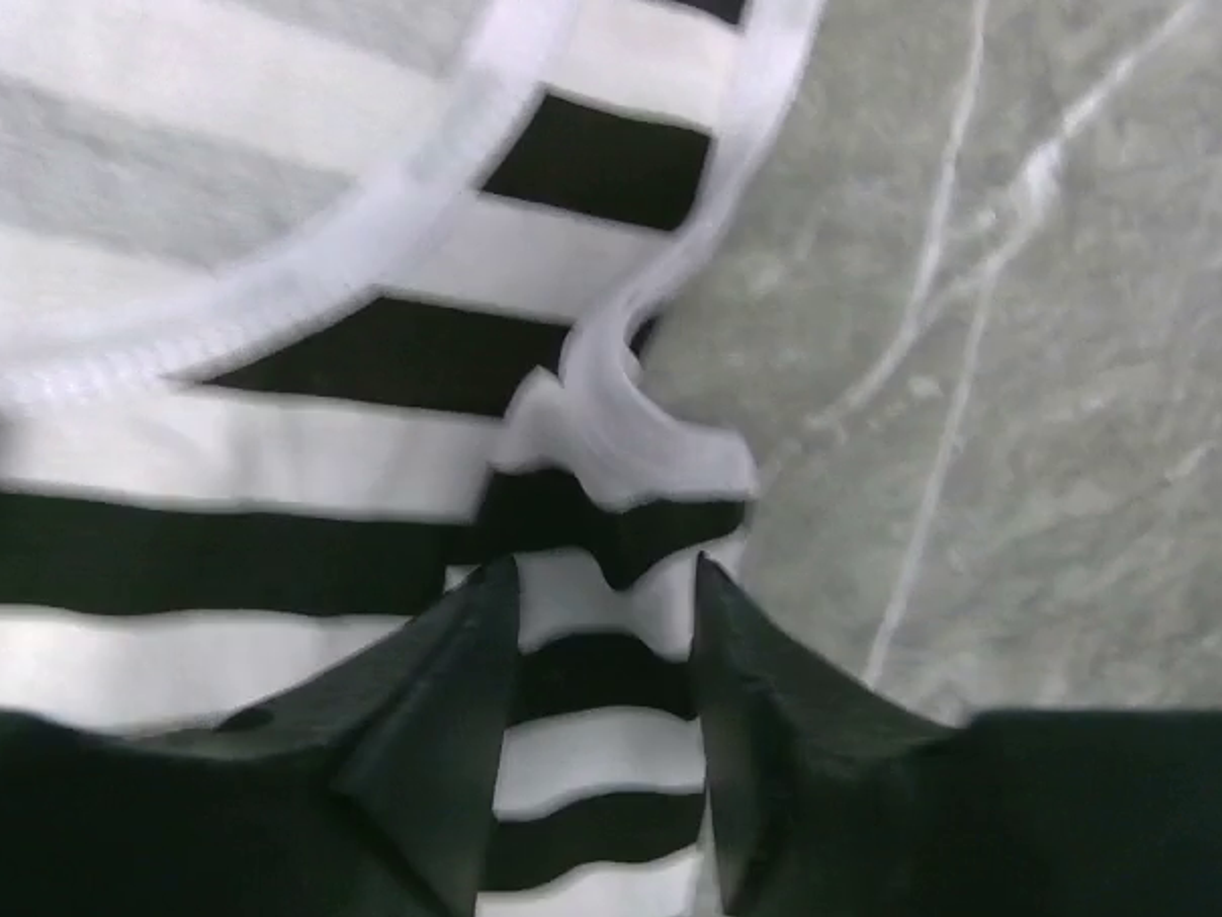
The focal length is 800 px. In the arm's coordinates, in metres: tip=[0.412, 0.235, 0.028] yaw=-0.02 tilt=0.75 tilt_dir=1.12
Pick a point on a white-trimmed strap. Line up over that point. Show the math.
White-trimmed strap: at (636, 438)
Where the gripper would land: (588, 566)
Offset right in the picture: about 0.008 m
Offset up in the picture: about 0.025 m
Picture right, in the arm's axes = (cos(yaw), sin(yaw)) = (cos(-0.02), sin(-0.02)) = (1.000, -0.020)
Picture up, in the arm's axes = (-sin(yaw), cos(yaw)) = (0.020, 1.000)
Move = offset right * picture right + offset up * picture up = 0.008 * (1.000, -0.020) + 0.025 * (0.020, 1.000) = (0.009, 0.025) m
Goal = tip + move = (0.412, 0.235) + (0.009, 0.025) = (0.421, 0.260) m
Length of the move = sqrt(0.009^2 + 0.025^2) = 0.027 m
Lined up before the move (within 0.02 m)? 0.027 >= 0.02, so no
